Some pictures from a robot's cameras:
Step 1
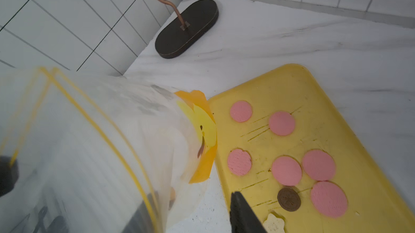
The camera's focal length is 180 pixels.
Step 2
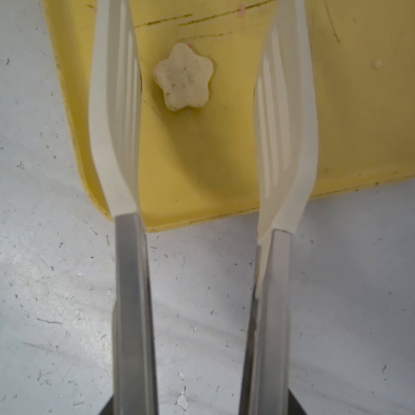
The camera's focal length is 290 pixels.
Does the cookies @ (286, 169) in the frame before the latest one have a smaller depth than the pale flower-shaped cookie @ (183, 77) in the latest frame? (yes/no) No
